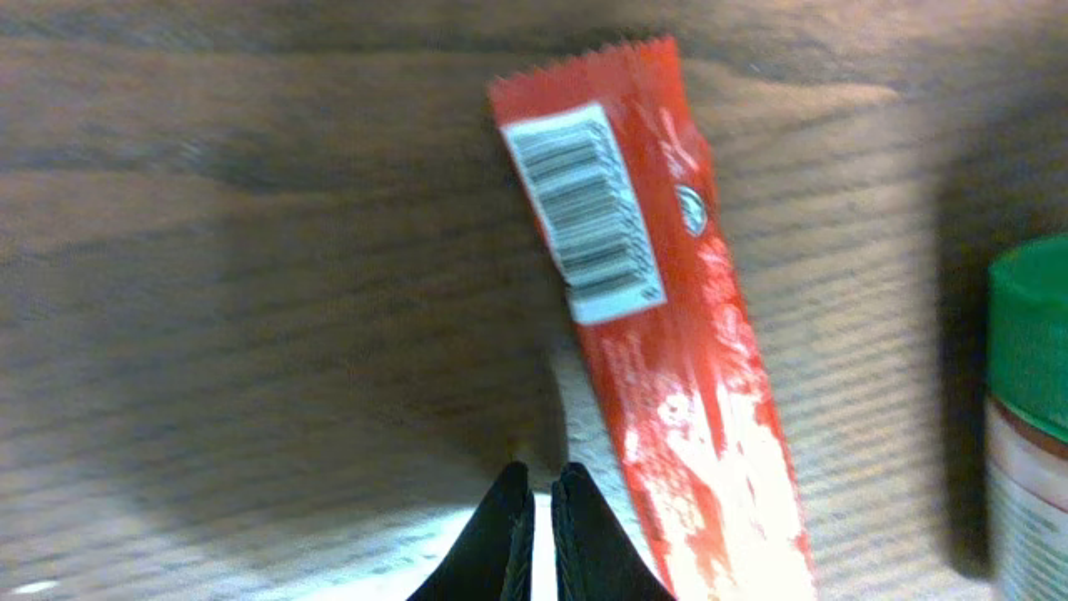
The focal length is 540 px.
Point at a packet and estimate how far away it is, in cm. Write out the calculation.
Pixel: (685, 368)
Edges: (587, 363), (744, 311)
Size in pixels = √((744 - 587)² + (363 - 311)²) = 165 px
Physical size ≈ 2.7 cm
Depth = focal length × physical size / size in pixels = 540 × 2.7 / 165 = 8.8 cm
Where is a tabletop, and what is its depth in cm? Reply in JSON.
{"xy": [252, 301], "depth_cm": 8.6}
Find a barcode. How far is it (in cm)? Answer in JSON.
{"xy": [584, 207], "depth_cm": 8.4}
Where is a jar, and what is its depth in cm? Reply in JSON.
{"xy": [1027, 318], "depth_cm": 8.6}
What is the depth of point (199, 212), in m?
0.08
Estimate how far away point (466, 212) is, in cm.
9.0
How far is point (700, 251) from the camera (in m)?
0.09
